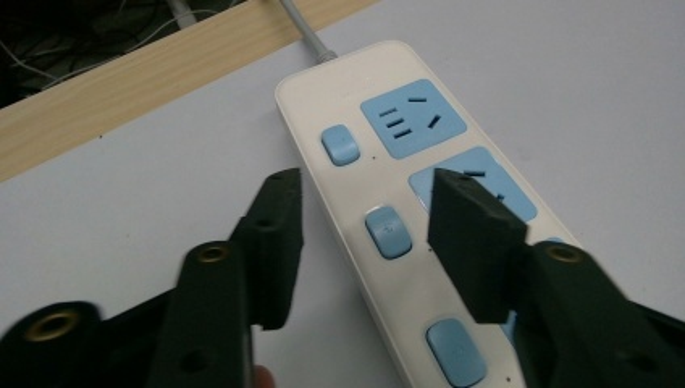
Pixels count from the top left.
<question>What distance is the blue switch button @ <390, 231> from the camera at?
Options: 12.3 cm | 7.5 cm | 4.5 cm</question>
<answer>12.3 cm</answer>
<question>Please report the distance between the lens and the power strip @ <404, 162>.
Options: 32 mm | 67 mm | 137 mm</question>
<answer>137 mm</answer>
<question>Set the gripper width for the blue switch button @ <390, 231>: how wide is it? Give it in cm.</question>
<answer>1.2 cm</answer>
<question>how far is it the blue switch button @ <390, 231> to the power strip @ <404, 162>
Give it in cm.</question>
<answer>3.0 cm</answer>
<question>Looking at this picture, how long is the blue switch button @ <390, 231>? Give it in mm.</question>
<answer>19 mm</answer>
